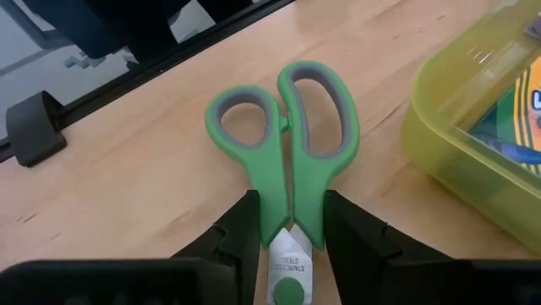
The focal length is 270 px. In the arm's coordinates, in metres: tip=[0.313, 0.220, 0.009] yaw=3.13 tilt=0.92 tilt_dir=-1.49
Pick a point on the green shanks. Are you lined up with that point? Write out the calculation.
Green shanks: pixel (272, 207)
Going straight down, the gripper lands at: (295, 205)
Offset right in the picture ≈ -0.009 m
Offset up in the picture ≈ 0.000 m
Picture right, in the arm's axes = (cos(yaw), sin(yaw)) = (cos(3.13), sin(3.13)) = (-1.000, 0.012)
Picture up, in the arm's axes = (-sin(yaw), cos(yaw)) = (-0.012, -1.000)
Move = offset right × picture right + offset up × picture up = -0.009 × (-1.000, 0.012) + 0.000 × (-0.012, -1.000) = (0.009, 0.000) m
Target = tip + move = (0.313, 0.220) + (0.009, 0.000) = (0.322, 0.220) m
Length of the move = √(0.009² + 0.000²) = 0.009 m
Lined up (within 0.02 m)? 0.009 < 0.02, so yes
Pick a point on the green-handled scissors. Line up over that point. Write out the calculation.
Green-handled scissors: pixel (306, 180)
Going straight down, the gripper lands at: (295, 205)
Offset right in the picture ≈ 0.006 m
Offset up in the picture ≈ 0.012 m
Picture right, in the arm's axes = (cos(yaw), sin(yaw)) = (cos(3.13), sin(3.13)) = (-1.000, 0.012)
Picture up, in the arm's axes = (-sin(yaw), cos(yaw)) = (-0.012, -1.000)
Move = offset right × picture right + offset up × picture up = 0.006 × (-1.000, 0.012) + 0.012 × (-0.012, -1.000) = (-0.006, -0.012) m
Target = tip + move = (0.313, 0.220) + (-0.006, -0.012) = (0.307, 0.208) m
Length of the move = √((-0.006)² + (-0.012)²) = 0.013 m
Lined up to begin with (within 0.02 m)? 0.013 < 0.02, so yes
